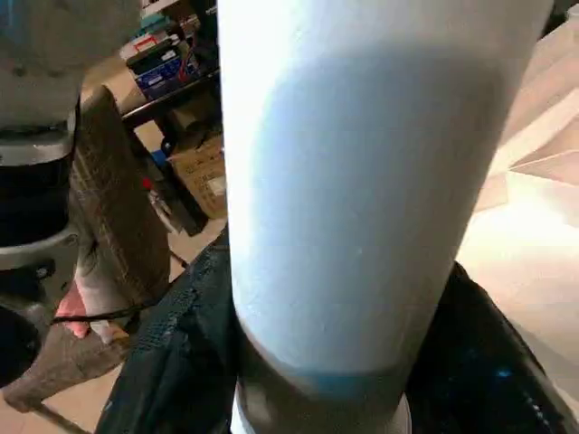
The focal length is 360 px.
The distance separating point (274,334) and the tube located at (344,180) is roughly three centimetres.
Relative to the camera, the tube located at (344,180) sits at a depth of five centimetres.
From the lens, point (356,326) is about seven centimetres away.
The Euclidean distance from point (356,326) to point (345,196) measures three centimetres.
Measured point to point, point (208,310) and point (280,241) are two centimetres apart.
Along the camera's viewing axis, point (280,241) is six centimetres out.
